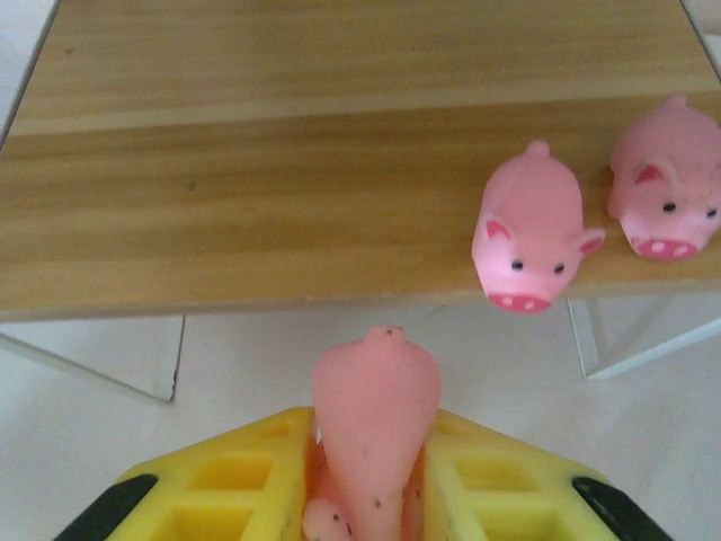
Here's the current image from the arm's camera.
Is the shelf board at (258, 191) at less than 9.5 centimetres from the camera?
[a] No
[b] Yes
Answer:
[a] No
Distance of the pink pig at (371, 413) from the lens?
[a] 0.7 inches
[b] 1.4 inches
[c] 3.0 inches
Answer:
[c] 3.0 inches
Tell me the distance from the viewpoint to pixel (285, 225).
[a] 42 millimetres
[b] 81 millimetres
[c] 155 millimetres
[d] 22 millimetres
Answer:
[c] 155 millimetres
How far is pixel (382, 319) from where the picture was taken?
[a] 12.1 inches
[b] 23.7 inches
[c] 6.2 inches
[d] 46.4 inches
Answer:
[a] 12.1 inches
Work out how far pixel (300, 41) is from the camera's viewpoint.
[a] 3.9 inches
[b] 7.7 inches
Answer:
[b] 7.7 inches
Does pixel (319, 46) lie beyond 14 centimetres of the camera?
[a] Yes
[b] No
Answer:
[a] Yes
